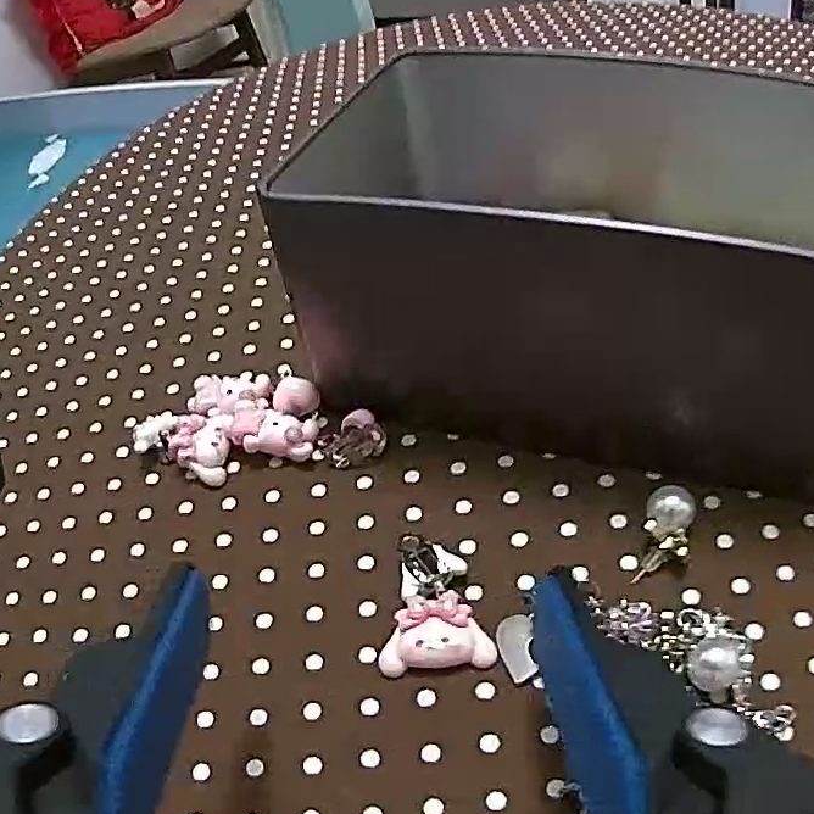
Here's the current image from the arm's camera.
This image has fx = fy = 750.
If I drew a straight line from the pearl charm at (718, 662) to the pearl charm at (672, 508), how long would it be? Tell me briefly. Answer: Best guess: 3.9 centimeters.
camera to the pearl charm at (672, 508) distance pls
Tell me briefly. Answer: It's 15.7 centimeters away.
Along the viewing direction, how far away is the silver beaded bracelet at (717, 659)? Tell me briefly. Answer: 13.0 centimeters.
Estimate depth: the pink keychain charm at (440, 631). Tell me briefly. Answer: I'd say 14.9 centimeters.
